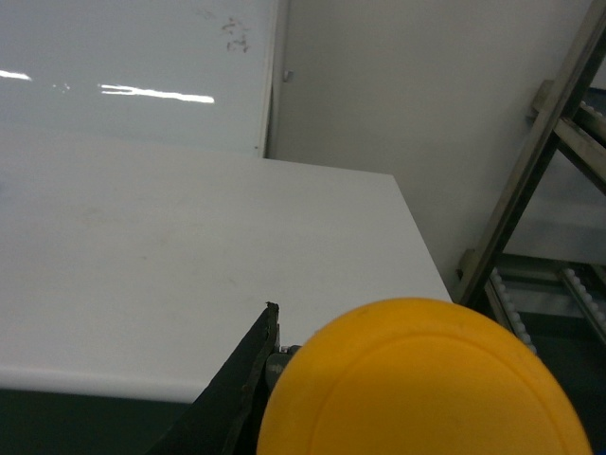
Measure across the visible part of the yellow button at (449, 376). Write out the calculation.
Physical size ≈ 4.9 cm
Endpoints: (281, 376), (552, 376)
Size in the image = 552 − 281 = 271 px
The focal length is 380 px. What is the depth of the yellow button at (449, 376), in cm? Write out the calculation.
Distance from the camera = focal length × physical size ÷ size in the image = 380 × 4.9 ÷ 271 = 6.9 cm
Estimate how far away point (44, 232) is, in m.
0.439
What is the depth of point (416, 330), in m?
0.069
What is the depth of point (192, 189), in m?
0.573
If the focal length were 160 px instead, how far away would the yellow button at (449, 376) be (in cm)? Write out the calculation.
Distance from the camera = focal length × physical size ÷ size in the image = 160 × 4.9 ÷ 271 = 2.9 cm
